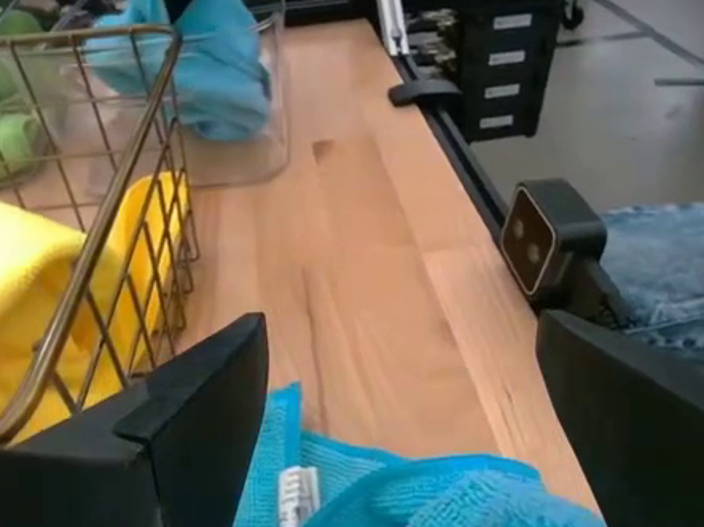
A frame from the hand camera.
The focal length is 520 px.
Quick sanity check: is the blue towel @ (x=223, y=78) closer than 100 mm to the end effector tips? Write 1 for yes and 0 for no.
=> 0
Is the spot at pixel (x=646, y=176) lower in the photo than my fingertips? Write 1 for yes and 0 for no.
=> 0.
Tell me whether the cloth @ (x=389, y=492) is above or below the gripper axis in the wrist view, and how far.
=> The up/down move of the end effector in its own frame that lines it up with the cloth @ (x=389, y=492) is 81 mm down.
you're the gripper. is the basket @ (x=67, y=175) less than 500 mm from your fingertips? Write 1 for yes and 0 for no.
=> 1
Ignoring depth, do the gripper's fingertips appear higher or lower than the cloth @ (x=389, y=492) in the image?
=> In the image, the gripper's fingertips appear higher than the cloth @ (x=389, y=492).
